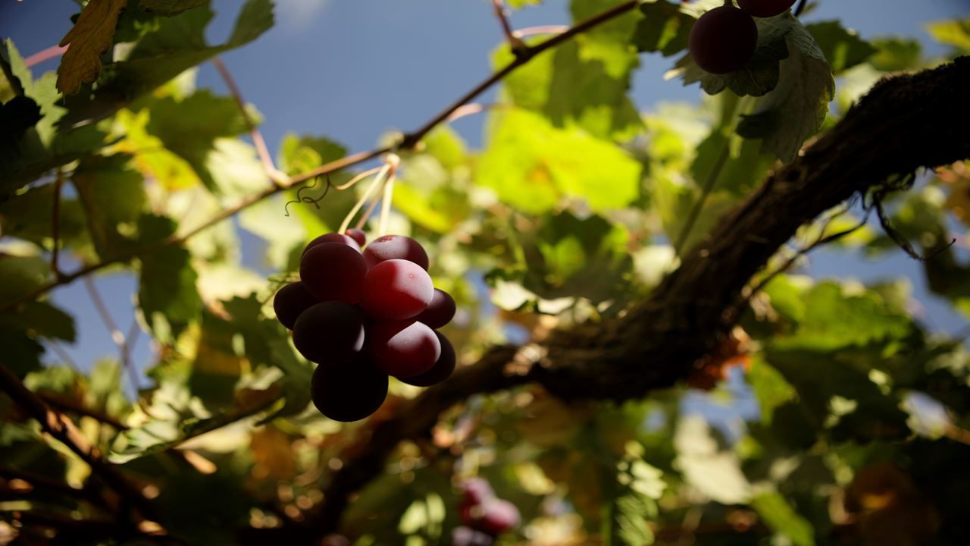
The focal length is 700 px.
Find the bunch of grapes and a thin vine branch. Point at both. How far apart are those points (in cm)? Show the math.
Bunch of grapes: at (366, 321), depth ~ 24.2 cm
Thin vine branch: at (799, 255), depth ~ 31.3 cm
Offset in the image plane ~ 18.4 cm
Depth offset = 31.3 - 24.2 = 7.1 cm
Straight-line distance = sqrt(offset in the image plane**2 + depth offset**2) = sqrt(18.4**2 + 7.1**2) = 19.7 cm
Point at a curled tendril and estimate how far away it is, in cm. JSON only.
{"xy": [887, 224], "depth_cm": 28.3}
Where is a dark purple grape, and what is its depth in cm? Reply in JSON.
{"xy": [395, 290], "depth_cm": 23.3}
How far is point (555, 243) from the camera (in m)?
0.384
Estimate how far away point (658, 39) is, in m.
0.298
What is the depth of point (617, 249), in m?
0.378
